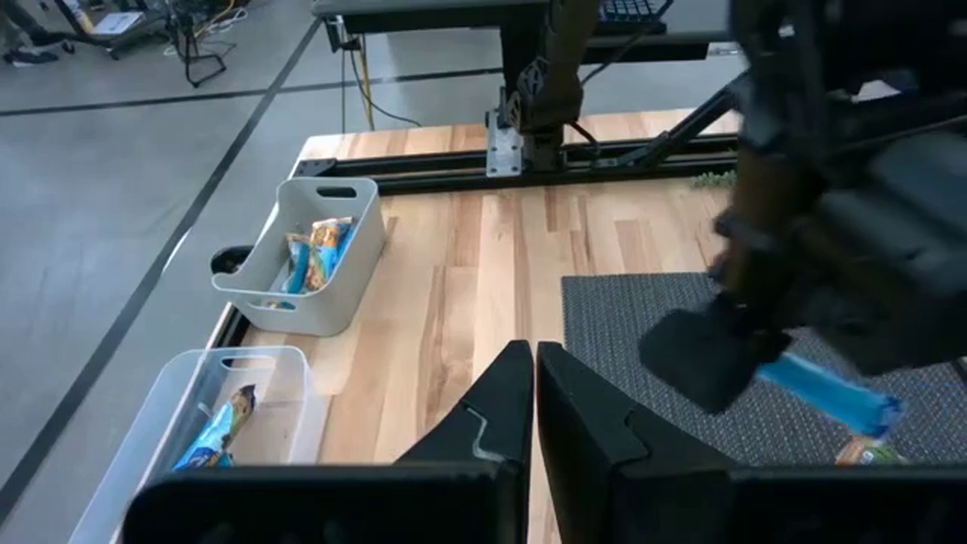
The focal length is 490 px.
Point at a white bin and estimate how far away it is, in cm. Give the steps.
Pixel: (318, 198)
Endpoints: (261, 328), (368, 179)
Span in pixels = √((368 - 261)² + (328 - 179)²) = 183 px
Physical span ≈ 22.0 cm
Distance = focal length · physical span / span in pixels = 490 · 22.0 / 183 = 58.9 cm
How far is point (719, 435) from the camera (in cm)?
43.3
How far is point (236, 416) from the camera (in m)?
0.467
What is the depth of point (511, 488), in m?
0.037
